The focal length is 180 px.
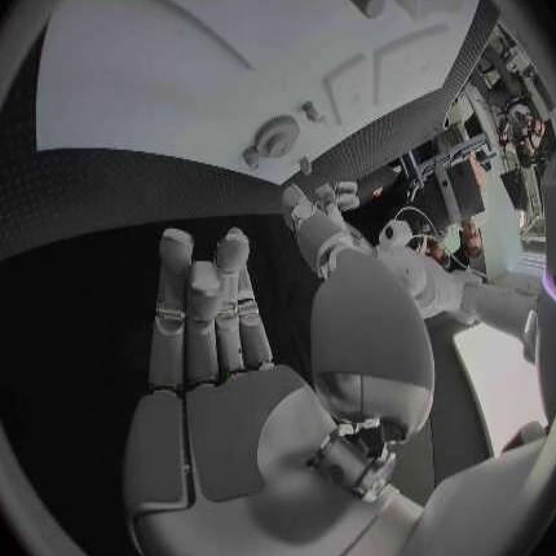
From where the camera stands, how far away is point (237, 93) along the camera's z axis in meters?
0.12

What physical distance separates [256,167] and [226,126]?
0.07 m

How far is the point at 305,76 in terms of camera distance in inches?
4.91

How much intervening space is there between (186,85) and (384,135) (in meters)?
0.43

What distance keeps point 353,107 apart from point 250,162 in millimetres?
165

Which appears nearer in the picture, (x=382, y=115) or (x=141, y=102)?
(x=141, y=102)

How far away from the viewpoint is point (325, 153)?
0.32 metres

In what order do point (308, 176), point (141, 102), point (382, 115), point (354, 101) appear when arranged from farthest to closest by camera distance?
point (308, 176)
point (382, 115)
point (354, 101)
point (141, 102)

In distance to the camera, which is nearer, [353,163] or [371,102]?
[371,102]

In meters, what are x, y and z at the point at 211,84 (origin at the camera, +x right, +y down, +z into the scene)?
(-0.053, -0.124, 0.098)

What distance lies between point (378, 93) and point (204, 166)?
25.9 centimetres

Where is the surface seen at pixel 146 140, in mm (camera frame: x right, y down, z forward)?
(-118, -98, 108)

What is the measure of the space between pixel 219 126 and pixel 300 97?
3.69 inches

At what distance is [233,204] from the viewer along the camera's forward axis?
36.3 centimetres

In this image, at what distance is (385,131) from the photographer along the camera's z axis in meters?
0.30

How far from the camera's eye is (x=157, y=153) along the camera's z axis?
12.9 cm

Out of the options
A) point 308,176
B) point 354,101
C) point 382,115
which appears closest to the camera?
point 354,101

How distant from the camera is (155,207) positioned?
0.691ft

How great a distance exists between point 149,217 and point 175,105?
17.6 cm

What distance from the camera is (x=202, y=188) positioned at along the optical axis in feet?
0.78

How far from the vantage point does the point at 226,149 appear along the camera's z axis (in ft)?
0.60

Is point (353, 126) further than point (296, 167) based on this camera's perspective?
No

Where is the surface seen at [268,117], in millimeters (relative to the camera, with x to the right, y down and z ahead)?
(-10, -146, 163)
